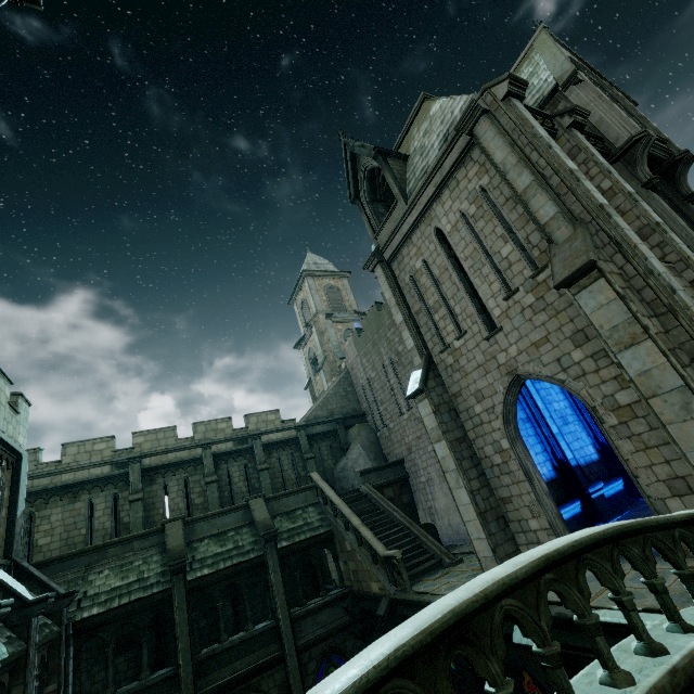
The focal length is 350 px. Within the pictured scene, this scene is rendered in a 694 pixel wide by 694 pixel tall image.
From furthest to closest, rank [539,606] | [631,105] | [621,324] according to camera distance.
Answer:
[631,105] > [621,324] > [539,606]

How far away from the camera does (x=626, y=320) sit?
7.09 meters

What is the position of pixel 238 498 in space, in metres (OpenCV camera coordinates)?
(-6.07, 8.43, 19.33)

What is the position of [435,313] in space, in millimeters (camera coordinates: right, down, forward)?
(3398, -1272, 13344)

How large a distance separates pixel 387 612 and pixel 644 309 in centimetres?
1194

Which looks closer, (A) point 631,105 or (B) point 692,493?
(B) point 692,493

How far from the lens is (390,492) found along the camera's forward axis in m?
19.5

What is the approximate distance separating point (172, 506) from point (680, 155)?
28.3 m

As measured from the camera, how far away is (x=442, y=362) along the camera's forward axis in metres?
13.2

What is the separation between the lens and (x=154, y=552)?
1402 centimetres

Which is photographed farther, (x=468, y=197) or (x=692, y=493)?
(x=468, y=197)

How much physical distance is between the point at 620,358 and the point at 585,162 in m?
7.69

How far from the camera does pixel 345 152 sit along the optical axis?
17328 millimetres

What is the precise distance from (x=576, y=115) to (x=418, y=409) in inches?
444

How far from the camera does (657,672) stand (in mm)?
3318

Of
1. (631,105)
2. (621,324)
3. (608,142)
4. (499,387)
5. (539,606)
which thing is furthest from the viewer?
(631,105)

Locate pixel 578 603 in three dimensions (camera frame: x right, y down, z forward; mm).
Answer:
(2403, 2662, 3602)

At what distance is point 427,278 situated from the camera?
1357 centimetres

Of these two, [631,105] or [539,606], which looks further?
[631,105]

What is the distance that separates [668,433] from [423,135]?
45.8ft

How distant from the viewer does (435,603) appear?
3209mm

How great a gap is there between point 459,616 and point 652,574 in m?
3.03

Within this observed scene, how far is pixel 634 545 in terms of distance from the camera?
14.1 ft
